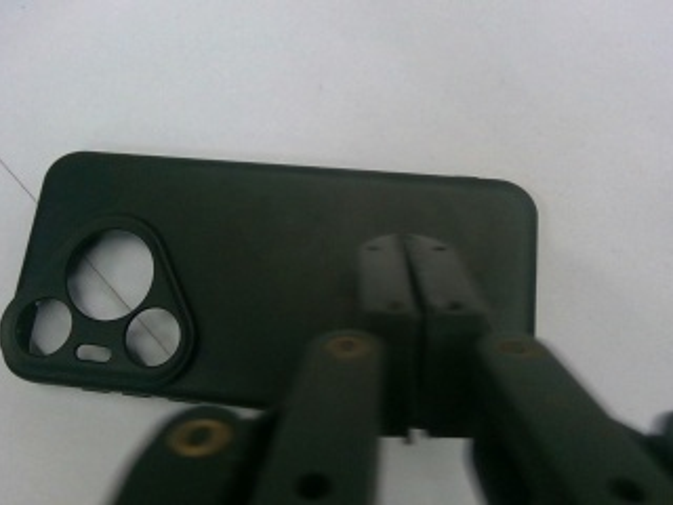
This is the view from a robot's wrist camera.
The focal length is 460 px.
What's the depth to point (93, 459)?
=> 15 cm
How long would a straight line from point (55, 38) to point (366, 165) be?
=> 13 cm
Now find how far point (93, 459) is from point (497, 59).
=> 19 cm
Point (497, 59) is how far from the camera?
=> 16 cm
